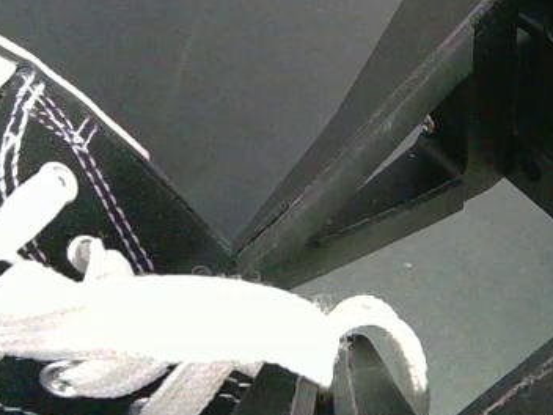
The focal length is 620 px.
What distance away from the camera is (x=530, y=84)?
13.3 centimetres

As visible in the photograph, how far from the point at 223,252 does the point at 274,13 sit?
0.120 m

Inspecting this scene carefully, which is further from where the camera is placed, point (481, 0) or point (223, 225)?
point (223, 225)

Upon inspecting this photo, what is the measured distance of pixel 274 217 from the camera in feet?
0.381

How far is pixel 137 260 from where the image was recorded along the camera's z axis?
0.138m

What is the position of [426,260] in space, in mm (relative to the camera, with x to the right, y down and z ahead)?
(58, 20, 237)

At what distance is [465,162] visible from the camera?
14.1 cm

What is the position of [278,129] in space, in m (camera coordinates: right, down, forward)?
(0.001, -0.028, 0.218)

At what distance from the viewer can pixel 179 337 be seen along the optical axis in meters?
0.090

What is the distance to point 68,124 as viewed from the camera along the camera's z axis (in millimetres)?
138

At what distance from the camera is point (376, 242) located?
139mm

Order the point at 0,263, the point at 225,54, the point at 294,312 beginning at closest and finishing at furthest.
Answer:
the point at 294,312
the point at 0,263
the point at 225,54

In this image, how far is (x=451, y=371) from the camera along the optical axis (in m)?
0.225

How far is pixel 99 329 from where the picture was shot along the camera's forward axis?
0.318ft

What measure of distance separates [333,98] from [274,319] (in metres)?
0.164

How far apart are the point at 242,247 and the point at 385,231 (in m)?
0.037

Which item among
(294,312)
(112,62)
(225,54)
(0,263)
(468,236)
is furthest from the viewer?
(468,236)

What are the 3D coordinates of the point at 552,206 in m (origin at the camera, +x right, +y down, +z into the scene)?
(0.068, 0.000, 0.147)

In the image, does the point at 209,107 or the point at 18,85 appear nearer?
the point at 18,85

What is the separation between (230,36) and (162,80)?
0.119 ft

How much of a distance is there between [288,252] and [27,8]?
0.116m

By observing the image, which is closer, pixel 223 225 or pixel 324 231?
pixel 324 231

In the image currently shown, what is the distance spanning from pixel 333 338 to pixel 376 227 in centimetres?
5.2
